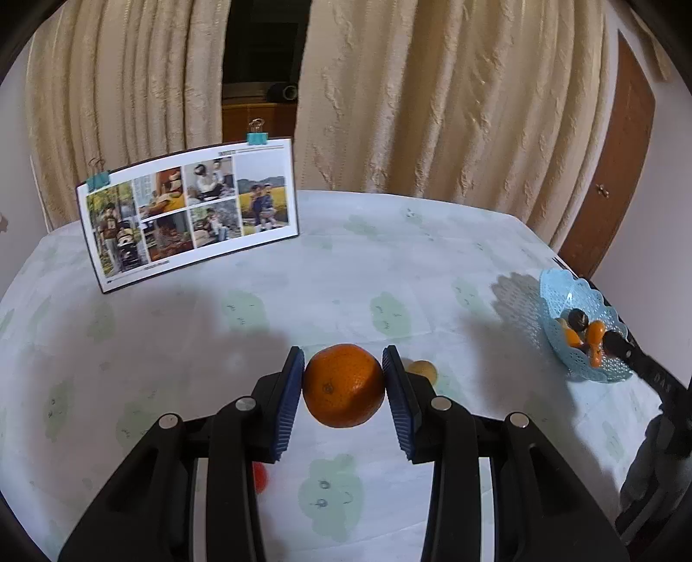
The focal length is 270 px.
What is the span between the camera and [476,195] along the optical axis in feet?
2.732

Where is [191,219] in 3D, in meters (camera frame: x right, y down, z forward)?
(-0.186, -0.080, 0.281)

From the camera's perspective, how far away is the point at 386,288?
0.316 meters

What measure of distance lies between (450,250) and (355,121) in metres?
0.392

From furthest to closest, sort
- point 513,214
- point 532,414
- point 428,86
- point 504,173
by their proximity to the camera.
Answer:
point 513,214, point 504,173, point 428,86, point 532,414

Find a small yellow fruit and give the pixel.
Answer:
(423, 368)

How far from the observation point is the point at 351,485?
151 millimetres

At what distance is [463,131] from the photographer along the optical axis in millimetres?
605

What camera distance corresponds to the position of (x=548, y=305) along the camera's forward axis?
243 millimetres

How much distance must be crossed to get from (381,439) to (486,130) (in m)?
0.755

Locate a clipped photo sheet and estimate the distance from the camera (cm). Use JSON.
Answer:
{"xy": [186, 212], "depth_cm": 27.5}

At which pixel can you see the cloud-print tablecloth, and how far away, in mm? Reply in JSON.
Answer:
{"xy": [216, 346], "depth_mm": 224}

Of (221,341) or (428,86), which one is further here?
(428,86)

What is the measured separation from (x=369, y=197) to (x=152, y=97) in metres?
0.502

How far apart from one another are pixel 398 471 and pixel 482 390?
118 mm

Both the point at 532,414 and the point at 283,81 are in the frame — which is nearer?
the point at 532,414

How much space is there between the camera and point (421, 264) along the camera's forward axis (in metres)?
0.365

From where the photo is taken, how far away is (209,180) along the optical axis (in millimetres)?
277

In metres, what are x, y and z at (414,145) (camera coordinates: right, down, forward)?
(0.188, -0.369, 0.615)

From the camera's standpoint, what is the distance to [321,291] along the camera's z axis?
29.8 centimetres
